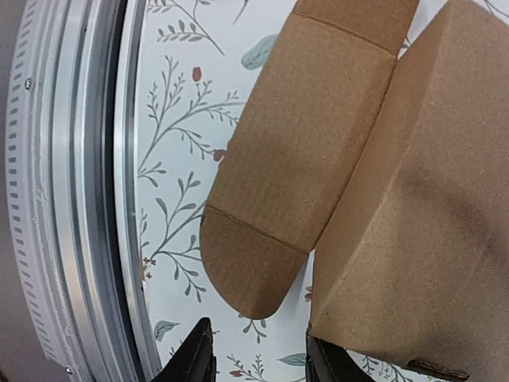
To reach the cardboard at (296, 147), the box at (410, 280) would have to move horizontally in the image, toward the left.
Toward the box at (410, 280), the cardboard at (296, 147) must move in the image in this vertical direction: down.
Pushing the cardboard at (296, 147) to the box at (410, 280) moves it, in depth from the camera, closer
